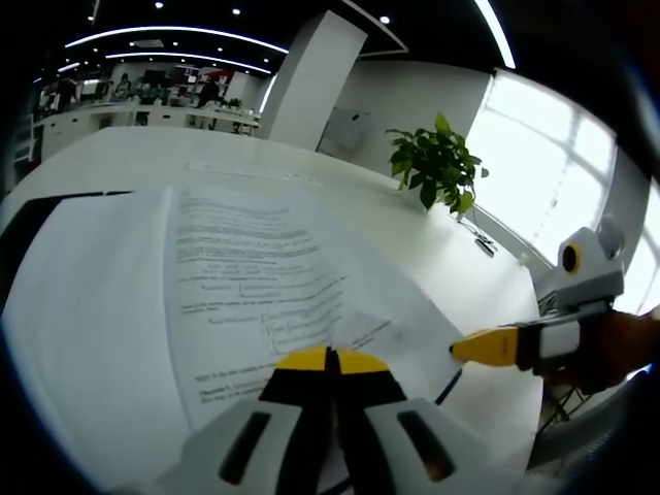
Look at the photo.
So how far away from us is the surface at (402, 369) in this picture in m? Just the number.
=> 0.12
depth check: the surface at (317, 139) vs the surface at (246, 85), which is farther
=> surface at (246, 85)
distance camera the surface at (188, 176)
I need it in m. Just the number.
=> 0.27
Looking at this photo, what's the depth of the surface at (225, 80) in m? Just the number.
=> 4.62
